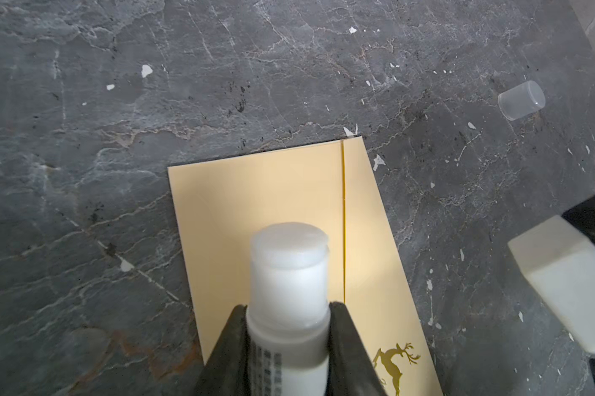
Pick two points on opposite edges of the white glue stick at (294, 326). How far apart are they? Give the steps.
Real span ≈ 2.2 cm
Edge pixels: (247, 326), (328, 326)
Apparent span = 328 − 247 = 81 px
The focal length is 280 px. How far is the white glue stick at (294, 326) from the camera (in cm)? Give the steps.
Depth = focal length × real span ÷ apparent span = 280 × 2.2 ÷ 81 = 7.6 cm
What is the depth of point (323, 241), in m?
0.08
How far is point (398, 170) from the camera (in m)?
0.18
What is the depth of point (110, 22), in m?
0.13
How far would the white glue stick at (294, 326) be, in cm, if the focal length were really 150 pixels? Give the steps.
Depth = focal length × real span ÷ apparent span = 150 × 2.2 ÷ 81 = 4.1 cm
